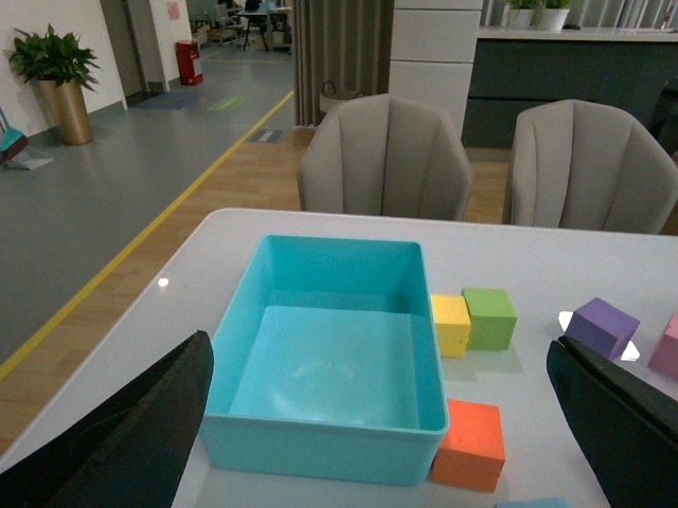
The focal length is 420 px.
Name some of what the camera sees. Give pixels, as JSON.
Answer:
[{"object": "turquoise bin", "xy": [319, 450]}]

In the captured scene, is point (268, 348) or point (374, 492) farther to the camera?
point (268, 348)

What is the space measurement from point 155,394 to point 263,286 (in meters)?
0.561

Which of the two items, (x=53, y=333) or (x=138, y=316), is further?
(x=53, y=333)

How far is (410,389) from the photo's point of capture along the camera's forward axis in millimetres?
523

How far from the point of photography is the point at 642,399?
0.075 m

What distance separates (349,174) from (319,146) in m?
0.096

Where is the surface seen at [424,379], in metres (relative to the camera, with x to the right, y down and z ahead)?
(0.097, 0.135, 0.478)

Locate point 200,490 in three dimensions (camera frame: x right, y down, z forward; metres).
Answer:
(-0.139, 0.233, 0.423)

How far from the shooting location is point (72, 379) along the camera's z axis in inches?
21.35

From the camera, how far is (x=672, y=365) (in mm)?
537

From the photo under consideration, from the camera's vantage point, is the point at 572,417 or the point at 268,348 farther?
the point at 268,348

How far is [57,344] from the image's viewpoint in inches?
63.31

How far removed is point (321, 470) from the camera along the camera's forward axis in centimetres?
41.9

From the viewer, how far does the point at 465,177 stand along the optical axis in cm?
96.2

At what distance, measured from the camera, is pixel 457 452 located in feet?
1.298

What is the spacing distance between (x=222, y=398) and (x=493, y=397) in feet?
1.058

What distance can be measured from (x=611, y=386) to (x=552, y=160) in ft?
3.394
